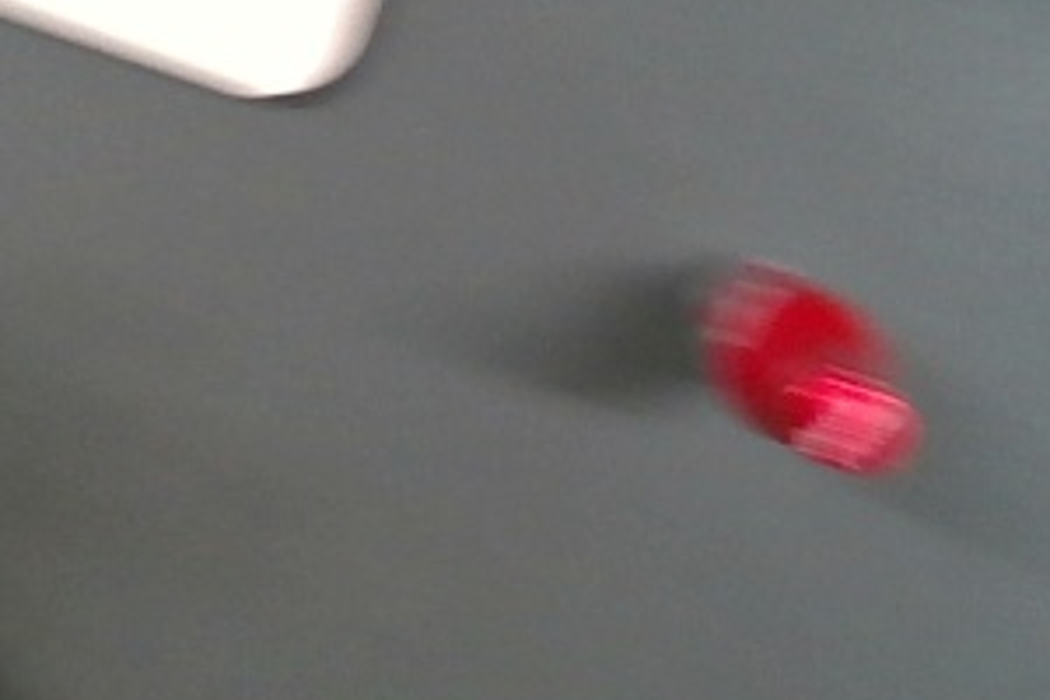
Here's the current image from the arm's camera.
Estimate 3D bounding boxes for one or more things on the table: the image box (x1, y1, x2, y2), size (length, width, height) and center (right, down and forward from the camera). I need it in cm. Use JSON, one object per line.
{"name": "red plastic bottle", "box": [696, 262, 920, 476], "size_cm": [5.0, 4.1, 17.0], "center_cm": [8.9, -0.5, 48.5]}

